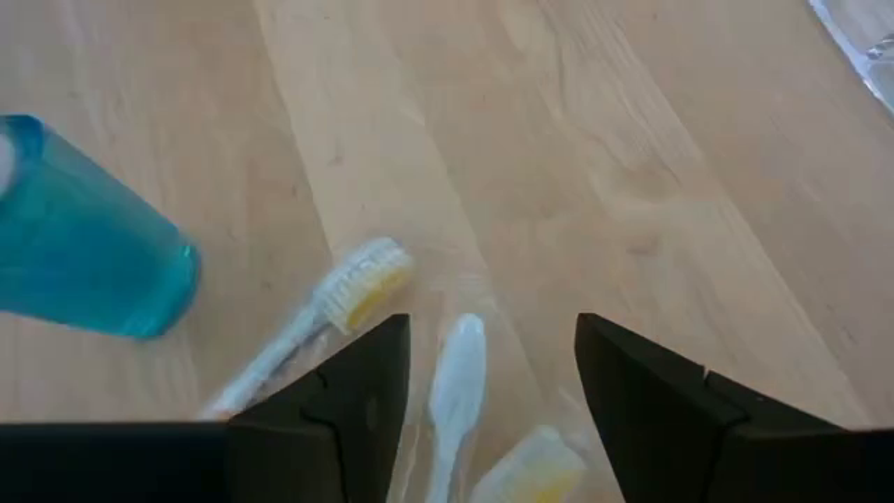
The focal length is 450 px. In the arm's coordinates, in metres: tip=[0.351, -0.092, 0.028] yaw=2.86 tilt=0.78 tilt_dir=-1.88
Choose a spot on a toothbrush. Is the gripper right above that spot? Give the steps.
Toothbrush: at (457, 389)
Spot straight below the gripper: (480, 357)
Offset right in the image ≈ -0.008 m
Offset up in the image ≈ -0.010 m
Image right, in the arm's axes = (cos(yaw), sin(yaw)) = (cos(2.86), sin(2.86)) = (-0.961, 0.278)
Image up, in the arm's axes = (-sin(yaw), cos(yaw)) = (-0.278, -0.961)
Move = offset right · image right + offset up · image up = -0.008 · (-0.961, 0.278) + (-0.010) · (-0.278, -0.961) = (0.010, 0.007) m
Goal = tip + move = (0.351, -0.092) + (0.010, 0.007) = (0.361, -0.085) m
Distance to move = √(0.010² + 0.007²) = 0.012 m
Lined up (within 0.02 m)? 0.012 < 0.02, so yes
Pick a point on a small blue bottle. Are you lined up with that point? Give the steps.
Small blue bottle: at (98, 259)
Spot straight below the gripper: (480, 357)
Offset right in the image ≈ -0.096 m
Offset up in the image ≈ 0.015 m
Image right, in the arm's axes = (cos(yaw), sin(yaw)) = (cos(2.86), sin(2.86)) = (-0.961, 0.278)
Image up, in the arm's axes = (-sin(yaw), cos(yaw)) = (-0.278, -0.961)
Move = offset right · image right + offset up · image up = -0.096 · (-0.961, 0.278) + 0.015 · (-0.278, -0.961) = (0.088, -0.041) m
Goal = tip + move = (0.351, -0.092) + (0.088, -0.041) = (0.439, -0.133) m
Distance to move = √(0.088² + (-0.041)²) = 0.097 m
Lined up (within 0.02 m)? 0.097 ≥ 0.02, so no
